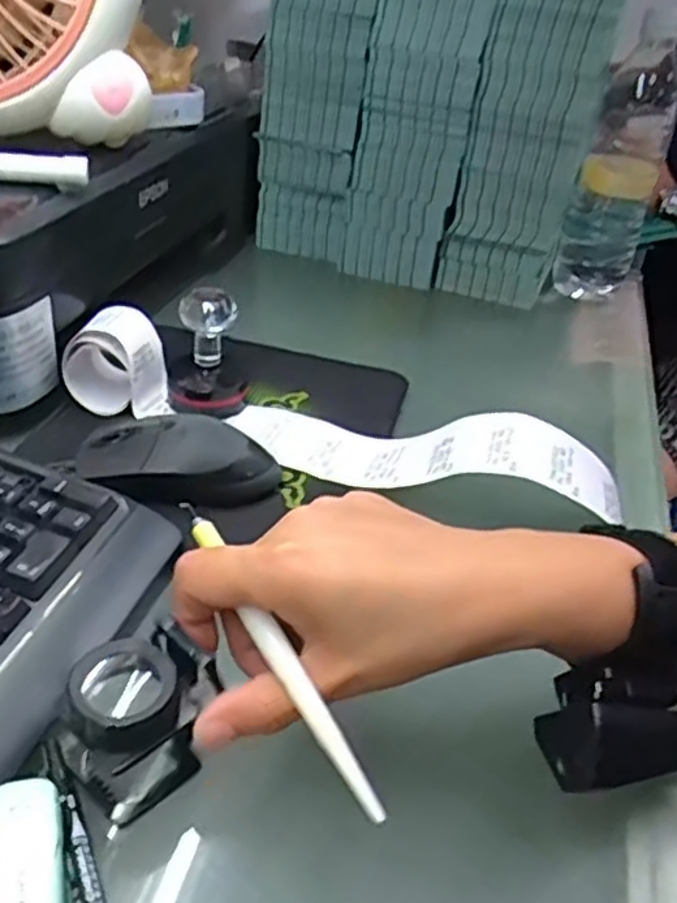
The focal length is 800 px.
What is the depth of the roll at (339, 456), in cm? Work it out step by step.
Opposite edges: (64, 349), (618, 501)
Actual span ≈ 35.4 cm
Span in pixels = √((618 − 64)² + (501 − 349)²) = 574 px
Depth = focal length × actual span ÷ span in pixels = 800 × 35.4 ÷ 574 = 49.3 cm
